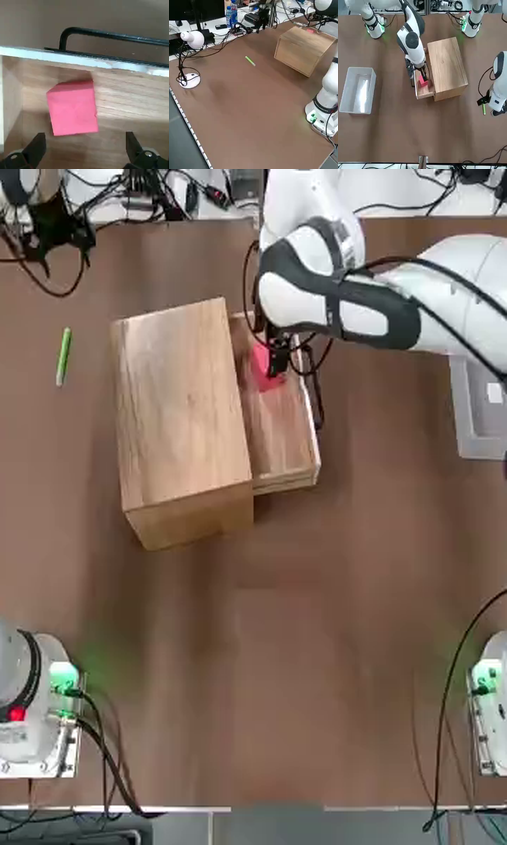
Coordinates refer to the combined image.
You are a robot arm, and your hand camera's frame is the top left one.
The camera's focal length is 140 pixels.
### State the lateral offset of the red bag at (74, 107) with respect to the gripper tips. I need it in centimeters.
It's 1.6 centimeters left.

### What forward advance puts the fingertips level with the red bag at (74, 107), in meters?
0.011 meters ahead.

